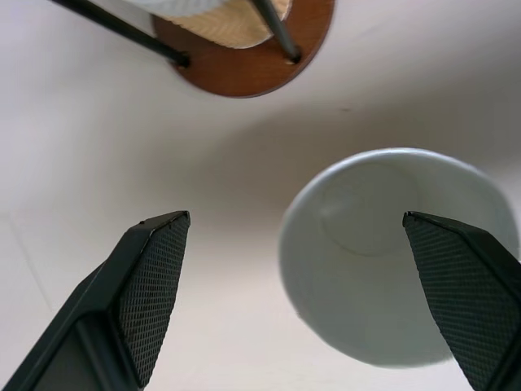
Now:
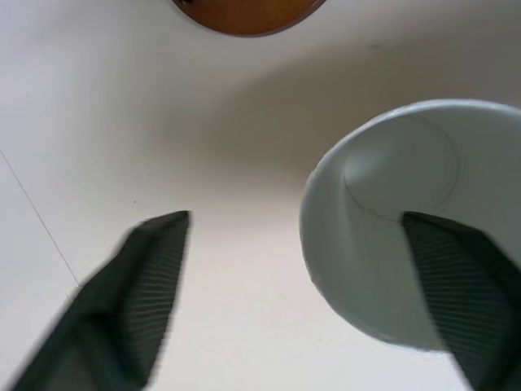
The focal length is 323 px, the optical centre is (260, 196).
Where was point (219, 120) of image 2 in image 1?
[208, 168]
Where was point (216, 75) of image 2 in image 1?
[207, 128]
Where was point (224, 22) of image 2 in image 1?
[216, 85]
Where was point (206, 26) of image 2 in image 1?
[200, 88]
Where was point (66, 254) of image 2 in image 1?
[49, 294]
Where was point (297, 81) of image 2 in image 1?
[278, 136]
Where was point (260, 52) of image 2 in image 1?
[246, 111]
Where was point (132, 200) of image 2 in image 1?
hidden
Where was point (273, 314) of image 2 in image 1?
[255, 355]
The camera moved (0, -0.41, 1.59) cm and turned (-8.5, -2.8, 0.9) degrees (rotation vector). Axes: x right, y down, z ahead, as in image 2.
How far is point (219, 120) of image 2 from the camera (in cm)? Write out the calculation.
Match in image 1: (208, 168)
Lens distortion: small
Corrected for the turn = (208, 168) rotated by (8.5, 2.8, -0.9) degrees = (222, 120)
Disparity in x = 222 - 219 = 3 px, too small to triangulate
Estimated depth ~ 17.4 cm
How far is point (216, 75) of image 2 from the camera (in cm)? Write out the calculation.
Match in image 1: (207, 128)
Lens distortion: small
Corrected for the turn = (207, 128) rotated by (8.5, 2.8, -0.9) degrees = (220, 77)
Disparity in x = 220 - 216 = 4 px, too small to triangulate
Estimated depth ~ 16.7 cm
